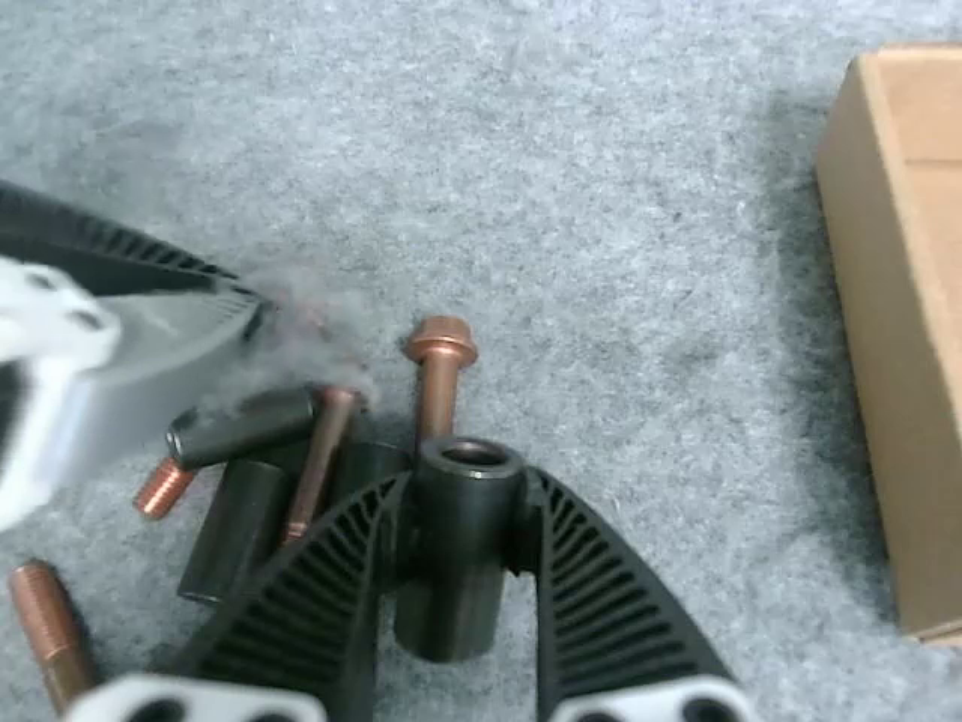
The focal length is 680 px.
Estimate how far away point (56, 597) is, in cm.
15.9
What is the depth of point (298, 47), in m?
0.258
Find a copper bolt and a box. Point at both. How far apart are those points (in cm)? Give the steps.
Copper bolt: pixel (41, 602), depth: about 15.7 cm
Box: pixel (890, 151), depth: about 16.6 cm
Offset in the image plane: about 22.8 cm
Depth offset = 16.6 - 15.7 = 0.9 cm
Distance = sqrt(offset in the image plane^2 + depth offset^2) = sqrt(22.8^2 + 0.9^2) = 22.8 cm
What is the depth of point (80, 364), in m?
0.105
